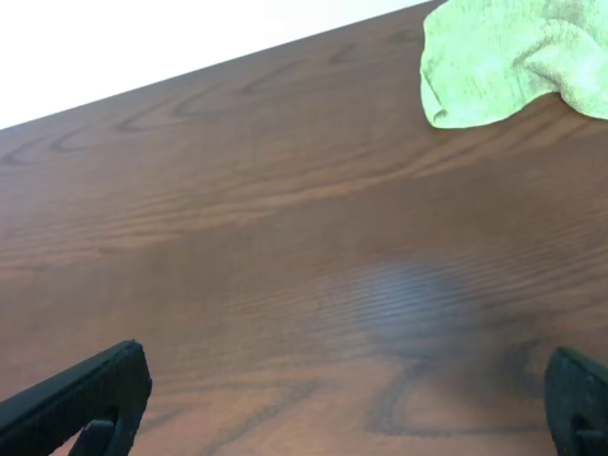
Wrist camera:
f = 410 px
Operator: The green cloth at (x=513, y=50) - up or down from the gripper's centerline in the wrist image?
Robot: Up
Operator: So is the green cloth left of the fingers, or right of them?
Robot: Right
Operator: how far till the fingertips are even with the green cloth
No need to be exact.
Robot: About 38 cm
